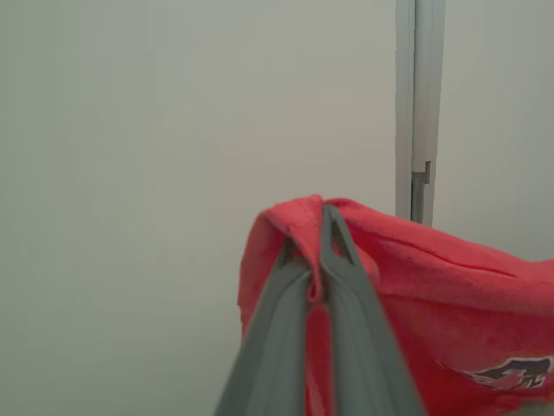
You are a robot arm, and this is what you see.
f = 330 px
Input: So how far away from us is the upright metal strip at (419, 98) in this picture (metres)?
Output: It's roughly 0.400 metres from the lens.
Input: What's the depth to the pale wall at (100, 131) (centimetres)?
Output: Maybe 36.1 centimetres.
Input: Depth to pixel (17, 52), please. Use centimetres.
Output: 32.8 centimetres, roughly.
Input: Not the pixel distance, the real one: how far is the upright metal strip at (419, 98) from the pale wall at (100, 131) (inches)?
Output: ~14.9 inches
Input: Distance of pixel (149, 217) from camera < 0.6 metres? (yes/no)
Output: Yes
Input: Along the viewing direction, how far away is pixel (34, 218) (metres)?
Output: Somewhere near 0.383 metres.
